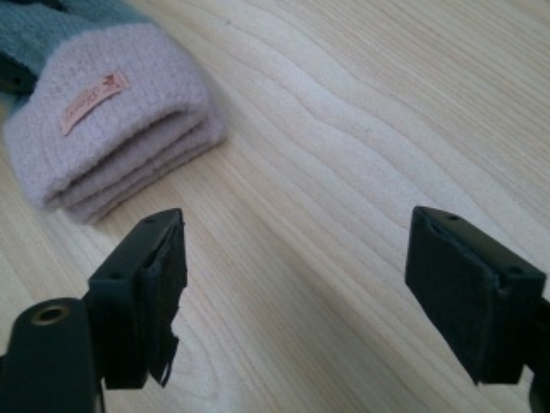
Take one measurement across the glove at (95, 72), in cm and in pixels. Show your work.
Physical span ≈ 7.4 cm
Edges: (9, 115), (168, 37)
Span in pixels = √((168 − 9)² + (115 − 37)²) = 177 px
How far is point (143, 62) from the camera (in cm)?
14.9
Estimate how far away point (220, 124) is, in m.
0.170
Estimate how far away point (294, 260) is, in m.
0.153
